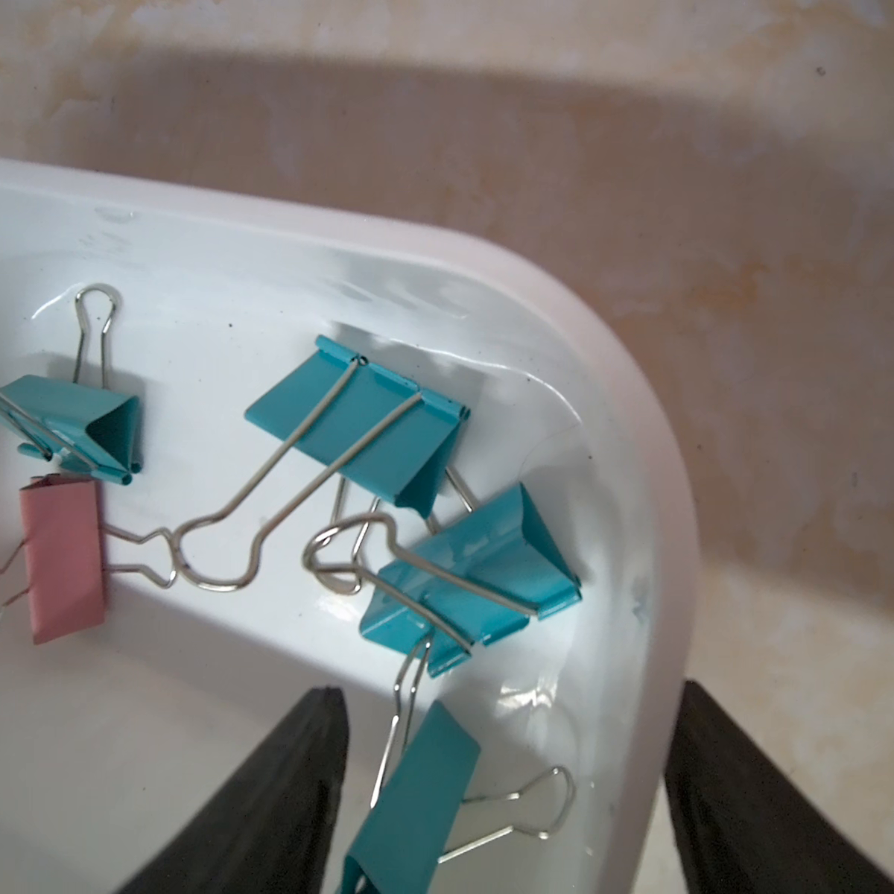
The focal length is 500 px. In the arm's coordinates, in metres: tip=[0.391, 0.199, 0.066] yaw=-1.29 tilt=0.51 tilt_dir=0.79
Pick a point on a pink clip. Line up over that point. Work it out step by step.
Pink clip: at (62, 538)
Going straight down, the gripper lands at: (542, 619)
Gap right in the picture: about -0.174 m
Gap up in the picture: about 0.016 m
Picture right, in the arm's axes = (cos(yaw), sin(yaw)) = (cos(-1.29), sin(-1.29)) = (0.277, -0.961)
Picture up, in the arm's axes = (-sin(yaw), cos(yaw)) = (0.961, 0.277)
Move = gap right * picture right + gap up * picture up = -0.174 * (0.277, -0.961) + 0.016 * (0.961, 0.277) = (-0.033, 0.172) m
New position = tip + move = (0.391, 0.199) + (-0.033, 0.172) = (0.358, 0.371) m
Distance to move = sqrt((-0.033)^2 + 0.172^2) = 0.175 m
Lined up to begin with (within 0.02 m)? 0.175 >= 0.02, so no
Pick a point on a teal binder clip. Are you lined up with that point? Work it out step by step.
Teal binder clip: at (77, 423)
Going straight down, the gripper lands at: (542, 619)
Gap right in the picture: about -0.155 m
Gap up in the picture: about 0.055 m
Picture right, in the arm's axes = (cos(yaw), sin(yaw)) = (cos(-1.29), sin(-1.29)) = (0.277, -0.961)
Picture up, in the arm's axes = (-sin(yaw), cos(yaw)) = (0.961, 0.277)
Move = gap right * picture right + gap up * picture up = -0.155 * (0.277, -0.961) + 0.055 * (0.961, 0.277) = (0.010, 0.164) m
New position = tip + move = (0.391, 0.199) + (0.010, 0.164) = (0.401, 0.363) m
Distance to move = sqrt(0.010^2 + 0.164^2) = 0.164 m
Lined up (within 0.02 m)? 0.164 >= 0.02, so no
